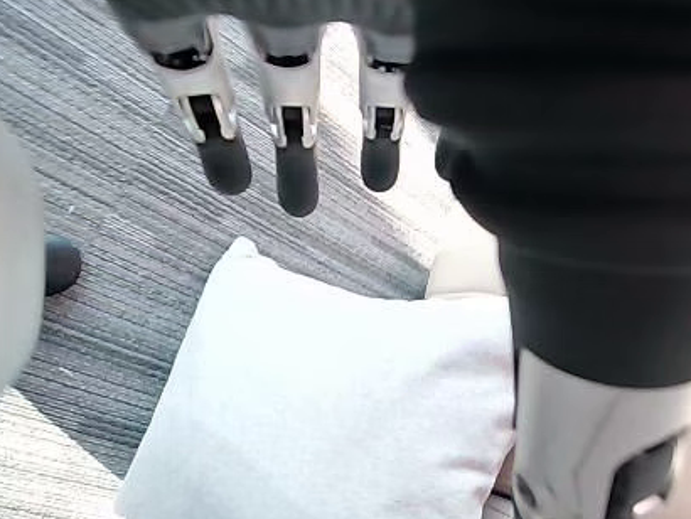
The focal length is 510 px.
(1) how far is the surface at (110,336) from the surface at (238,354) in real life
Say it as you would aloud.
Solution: sixteen centimetres
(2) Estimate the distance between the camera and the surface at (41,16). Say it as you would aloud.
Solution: fifty-eight centimetres
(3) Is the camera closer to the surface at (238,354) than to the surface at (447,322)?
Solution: no
